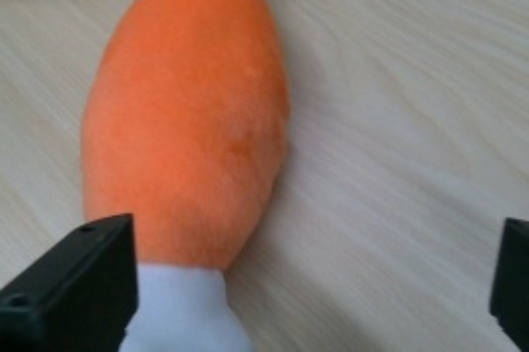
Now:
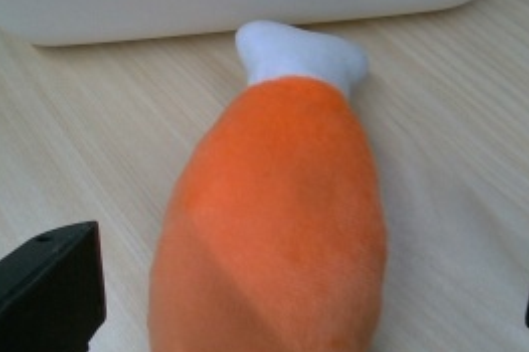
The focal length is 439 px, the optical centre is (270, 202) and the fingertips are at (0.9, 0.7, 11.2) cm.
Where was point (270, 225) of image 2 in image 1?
[172, 57]
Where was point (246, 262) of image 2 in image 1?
[152, 84]
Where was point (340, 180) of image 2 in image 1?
[235, 23]
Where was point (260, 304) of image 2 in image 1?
[164, 116]
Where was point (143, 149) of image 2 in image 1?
[86, 58]
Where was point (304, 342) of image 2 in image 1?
[204, 144]
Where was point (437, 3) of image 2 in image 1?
out of view
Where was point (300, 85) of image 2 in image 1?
out of view
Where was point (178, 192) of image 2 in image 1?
[103, 55]
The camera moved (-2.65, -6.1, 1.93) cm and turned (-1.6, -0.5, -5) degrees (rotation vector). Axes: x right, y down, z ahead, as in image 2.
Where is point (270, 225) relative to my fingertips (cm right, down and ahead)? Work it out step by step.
Same point in image 1: (172, 57)
Lens distortion: small
Corrected for the turn = (172, 57) rotated by (1.6, 0.5, 5) degrees = (189, 36)
Disparity in y = 36 − 225 = -189 px
Pixels from centre = 36 − 202 = -166 px
Depth = (focal length × move down − pixels from centre × move ahead) / disparity = (439 × (-6.1) − (-166) × 1.93) / (-189) = (-2677.9 − (-320.38)) / (-189) = -2357.52 / (-189) = 12.5 cm
Right of the camera = (x − centre x) × depth / focal length = (270 − 270) × 12.5 / 439 = 0.0 cm
Down from the camera = (y − centre y) × depth / focal length = (225 − 202) × 12.5 / 439 = 0.7 cm
Offset = (right, down, depth) − fingertips = (0.0, 0.7, 12.5) − (0.9, 0.7, 11.2) = (-0.9, 0.0, 1.3) cm
Between the fingers? maybe
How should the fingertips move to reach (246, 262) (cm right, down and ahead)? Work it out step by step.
Same point in image 1: (152, 84)
Lens distortion: small
Corrected for the turn = (152, 84) rotated by (1.6, 0.5, 5) degrees = (166, 61)
Disparity in y = 61 − 262 = -201 px
Pixels from centre = 61 − 202 = -141 px
Depth = (focal length × move down − pixels from centre × move ahead) / disparity = (439 × (-6.1) − (-141) × 1.93) / (-201) = (-2677.9 − (-272.13)) / (-201) = -2405.77 / (-201) = 12.0 cm
Right of the camera = (x − centre x) × depth / focal length = (246 − 270) × 12.0 / 439 = -0.7 cm
Down from the camera = (y − centre y) × depth / focal length = (262 − 202) × 12.0 / 439 = 1.6 cm
Offset = (right, down, depth) − fingertips = (-0.7, 1.6, 12.0) − (0.9, 0.7, 11.2) = (-1.6, 0.9, 0.8) cm
Between the fingers? maybe
